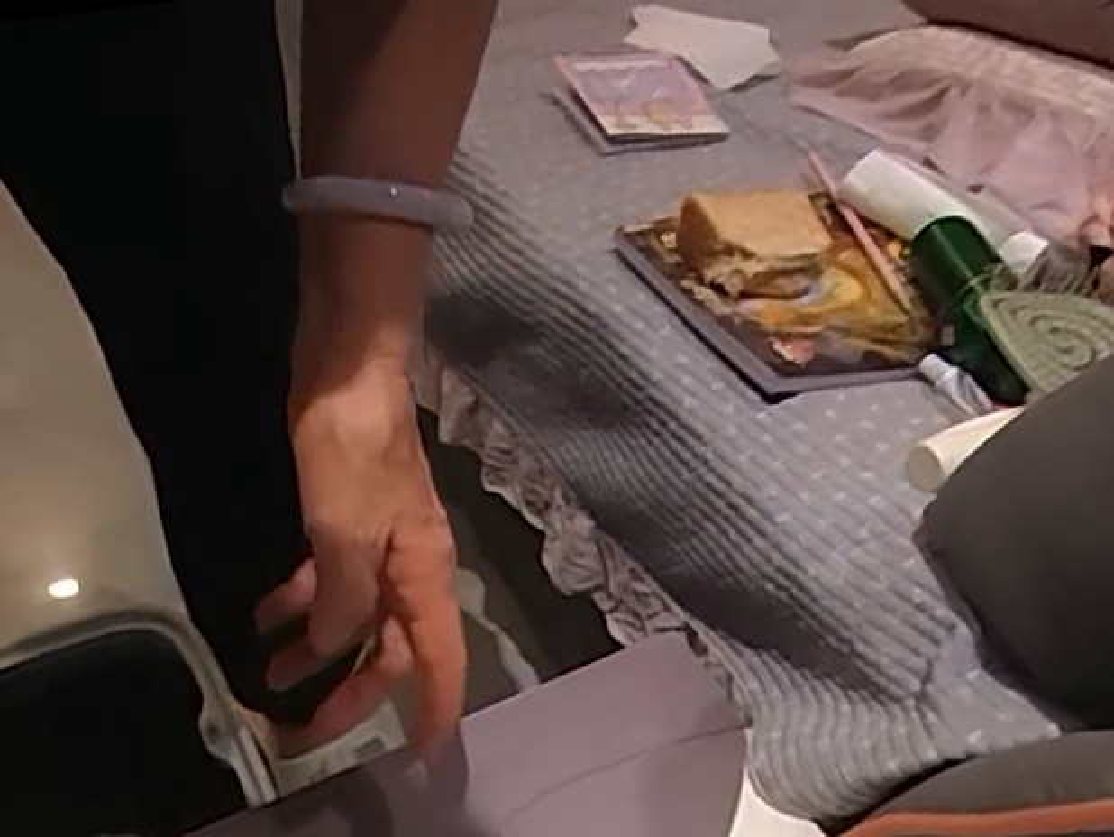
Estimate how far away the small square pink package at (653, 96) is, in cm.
83.3
